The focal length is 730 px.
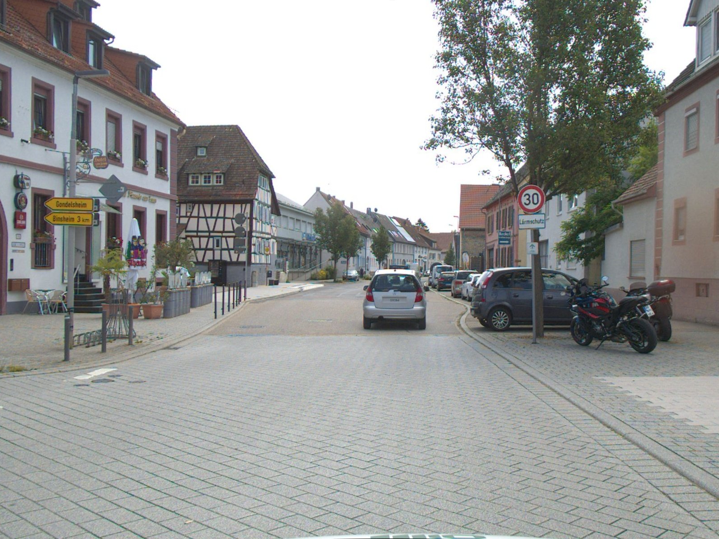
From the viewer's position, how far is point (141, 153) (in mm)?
31209

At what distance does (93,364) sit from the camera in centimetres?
1248

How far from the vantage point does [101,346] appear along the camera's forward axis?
15133 millimetres

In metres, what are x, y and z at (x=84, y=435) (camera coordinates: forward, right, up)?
(6.80, -2.53, -1.46)

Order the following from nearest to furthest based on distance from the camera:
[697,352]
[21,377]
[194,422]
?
1. [194,422]
2. [21,377]
3. [697,352]

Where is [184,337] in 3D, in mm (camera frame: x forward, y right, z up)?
(17747, -4211, -1555)

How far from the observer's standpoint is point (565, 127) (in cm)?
1501

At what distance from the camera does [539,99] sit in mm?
15911

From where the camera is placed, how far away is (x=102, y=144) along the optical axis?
27.7 meters

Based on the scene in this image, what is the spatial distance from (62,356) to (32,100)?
1307 cm

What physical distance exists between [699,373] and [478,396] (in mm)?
3879

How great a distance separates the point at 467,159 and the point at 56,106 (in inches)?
587

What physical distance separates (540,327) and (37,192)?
640 inches

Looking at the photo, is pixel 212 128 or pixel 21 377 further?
pixel 212 128

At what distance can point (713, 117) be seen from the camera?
68.2 feet

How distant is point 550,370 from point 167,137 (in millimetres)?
26189

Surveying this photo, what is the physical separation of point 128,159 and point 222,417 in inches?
950

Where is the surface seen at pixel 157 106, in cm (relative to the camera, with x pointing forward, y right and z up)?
(3247, -893, 687)

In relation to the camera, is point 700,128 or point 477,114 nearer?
point 477,114

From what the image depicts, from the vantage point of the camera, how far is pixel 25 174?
23.1 metres

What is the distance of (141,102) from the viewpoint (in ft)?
100

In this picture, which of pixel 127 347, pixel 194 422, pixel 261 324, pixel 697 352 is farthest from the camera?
pixel 261 324

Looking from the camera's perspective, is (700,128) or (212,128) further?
(212,128)
